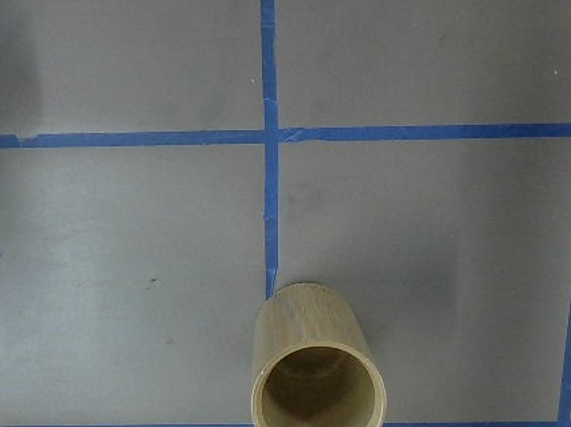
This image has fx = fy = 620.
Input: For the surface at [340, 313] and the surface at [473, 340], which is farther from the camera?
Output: The surface at [473, 340].
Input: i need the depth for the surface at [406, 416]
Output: 50.4 cm.
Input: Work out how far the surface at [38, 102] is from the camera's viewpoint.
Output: 45.9 cm.
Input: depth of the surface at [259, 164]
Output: 46.8 cm.
